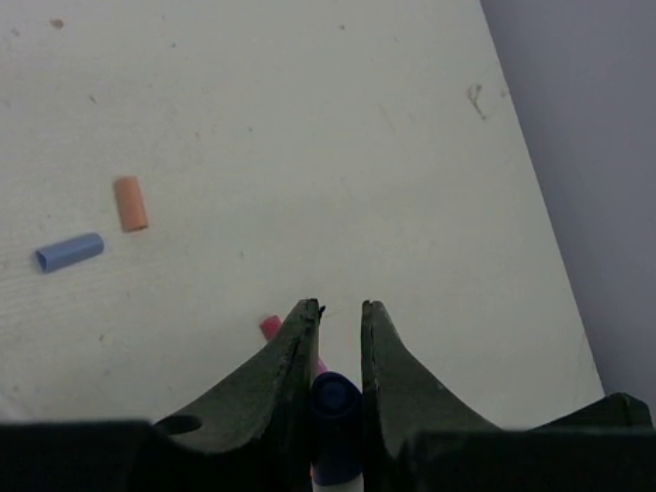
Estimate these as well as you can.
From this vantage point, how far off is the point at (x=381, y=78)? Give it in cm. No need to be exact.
52cm
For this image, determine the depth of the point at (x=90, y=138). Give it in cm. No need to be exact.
33cm
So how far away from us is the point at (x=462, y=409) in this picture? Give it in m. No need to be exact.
0.08m
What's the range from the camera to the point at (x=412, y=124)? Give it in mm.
530mm
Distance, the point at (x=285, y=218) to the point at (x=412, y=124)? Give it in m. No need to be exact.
0.20m
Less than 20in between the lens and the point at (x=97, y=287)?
yes
